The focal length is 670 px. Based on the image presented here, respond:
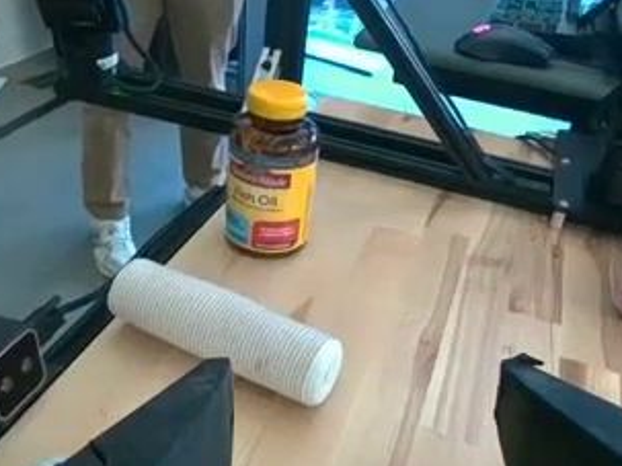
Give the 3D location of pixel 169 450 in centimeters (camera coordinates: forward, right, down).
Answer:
(7.1, -1.5, 2.4)

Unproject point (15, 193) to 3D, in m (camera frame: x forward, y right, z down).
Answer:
(2.172, -0.965, -0.126)

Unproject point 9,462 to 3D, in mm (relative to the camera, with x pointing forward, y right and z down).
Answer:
(364, -170, 129)

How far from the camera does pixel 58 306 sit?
429 mm

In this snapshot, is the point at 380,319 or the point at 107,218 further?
the point at 107,218

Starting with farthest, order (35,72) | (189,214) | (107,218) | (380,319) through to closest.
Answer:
(35,72), (107,218), (189,214), (380,319)

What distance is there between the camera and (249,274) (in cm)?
54.3

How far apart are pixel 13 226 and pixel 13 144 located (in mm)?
573

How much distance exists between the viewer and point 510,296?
21.76 inches

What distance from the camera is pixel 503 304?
544mm

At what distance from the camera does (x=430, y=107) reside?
26.62 inches

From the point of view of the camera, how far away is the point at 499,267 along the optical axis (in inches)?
23.22

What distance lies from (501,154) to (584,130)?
0.378 ft

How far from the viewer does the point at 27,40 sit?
3.16 meters

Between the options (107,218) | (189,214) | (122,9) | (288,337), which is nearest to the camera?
(288,337)

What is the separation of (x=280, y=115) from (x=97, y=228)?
4.905 feet

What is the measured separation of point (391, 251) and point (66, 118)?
2395 mm

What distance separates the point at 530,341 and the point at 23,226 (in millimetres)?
1840

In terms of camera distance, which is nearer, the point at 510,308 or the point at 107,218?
the point at 510,308

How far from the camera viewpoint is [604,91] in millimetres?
835

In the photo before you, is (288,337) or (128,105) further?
(128,105)

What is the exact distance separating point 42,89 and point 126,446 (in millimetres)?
3144

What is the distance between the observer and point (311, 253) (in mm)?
579
